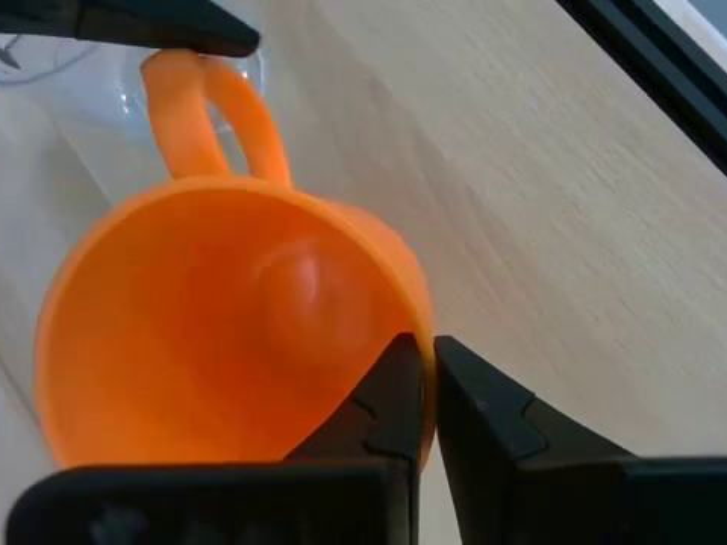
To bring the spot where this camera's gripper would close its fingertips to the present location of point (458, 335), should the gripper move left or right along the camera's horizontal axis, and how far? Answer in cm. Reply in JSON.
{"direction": "right", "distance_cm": 2.0}

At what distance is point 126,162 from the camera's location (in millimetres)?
225

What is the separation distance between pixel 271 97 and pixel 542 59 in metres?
0.11

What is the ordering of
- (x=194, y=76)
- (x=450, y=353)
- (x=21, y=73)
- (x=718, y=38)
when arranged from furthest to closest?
(x=21, y=73) > (x=718, y=38) > (x=194, y=76) > (x=450, y=353)

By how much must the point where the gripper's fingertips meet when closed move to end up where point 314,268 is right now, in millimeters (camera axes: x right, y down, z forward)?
(-31, -19, 40)

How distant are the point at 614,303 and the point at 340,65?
0.14m

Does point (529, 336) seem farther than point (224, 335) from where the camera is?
Yes

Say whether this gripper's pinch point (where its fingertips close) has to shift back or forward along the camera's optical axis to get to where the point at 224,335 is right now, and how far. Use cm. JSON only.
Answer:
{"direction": "forward", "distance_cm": 3.4}

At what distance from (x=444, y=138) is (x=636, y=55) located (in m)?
0.10

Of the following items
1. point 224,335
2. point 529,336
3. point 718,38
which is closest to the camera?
point 224,335

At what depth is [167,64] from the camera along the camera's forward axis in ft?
0.37

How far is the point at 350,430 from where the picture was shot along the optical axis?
0.211ft

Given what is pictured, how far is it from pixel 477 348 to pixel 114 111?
7.53 inches

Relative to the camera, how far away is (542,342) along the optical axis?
0.589ft

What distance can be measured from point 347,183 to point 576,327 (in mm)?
104

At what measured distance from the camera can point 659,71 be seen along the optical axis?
0.20 m

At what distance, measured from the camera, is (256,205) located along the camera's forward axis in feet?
0.39

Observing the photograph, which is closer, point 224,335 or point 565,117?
point 224,335

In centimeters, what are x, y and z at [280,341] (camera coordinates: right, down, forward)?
(-2.4, 2.1, 15.0)

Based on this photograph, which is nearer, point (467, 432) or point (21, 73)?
point (467, 432)

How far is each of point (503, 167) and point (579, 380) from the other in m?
0.08

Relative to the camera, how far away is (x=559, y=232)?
7.08 inches

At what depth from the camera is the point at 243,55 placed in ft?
0.39

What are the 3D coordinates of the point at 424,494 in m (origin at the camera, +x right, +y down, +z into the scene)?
(0.024, 0.085, 0.188)

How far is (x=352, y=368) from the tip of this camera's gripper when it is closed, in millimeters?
43

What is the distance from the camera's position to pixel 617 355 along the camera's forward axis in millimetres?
173

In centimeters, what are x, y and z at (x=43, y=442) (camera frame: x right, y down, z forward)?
(-17.6, 9.4, 28.0)
